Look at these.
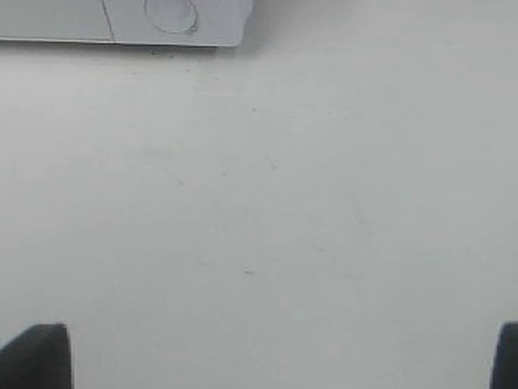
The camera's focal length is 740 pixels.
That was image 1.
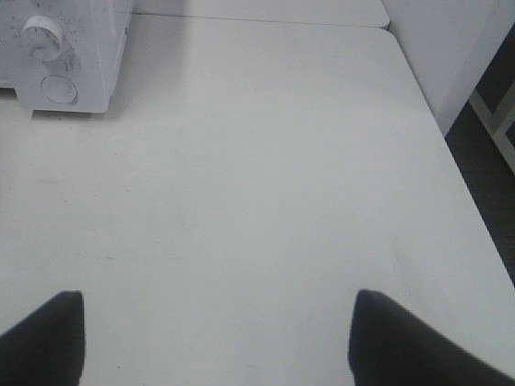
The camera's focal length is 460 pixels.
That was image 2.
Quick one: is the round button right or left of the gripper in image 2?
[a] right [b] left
[b]
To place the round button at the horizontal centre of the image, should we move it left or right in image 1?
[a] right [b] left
[a]
